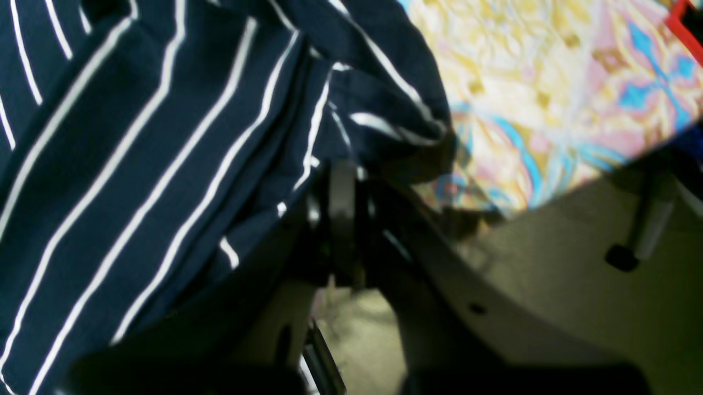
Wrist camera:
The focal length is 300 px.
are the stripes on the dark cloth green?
No, the stripes are white.
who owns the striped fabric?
Can't tell who owns it from a photo.
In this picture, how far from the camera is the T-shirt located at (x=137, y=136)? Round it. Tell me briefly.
I'd say 13 cm.
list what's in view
Dark striped fabric, a colorful patterned surface, a black gripper, part of something red at the top right, a thin leg-like piece with a dark tip, and a plain tan-brown surface below.
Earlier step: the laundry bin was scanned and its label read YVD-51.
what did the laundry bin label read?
YVD-51
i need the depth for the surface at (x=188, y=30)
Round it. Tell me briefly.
Somewhere near 13 cm.
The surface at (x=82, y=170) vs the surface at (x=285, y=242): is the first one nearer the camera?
No.
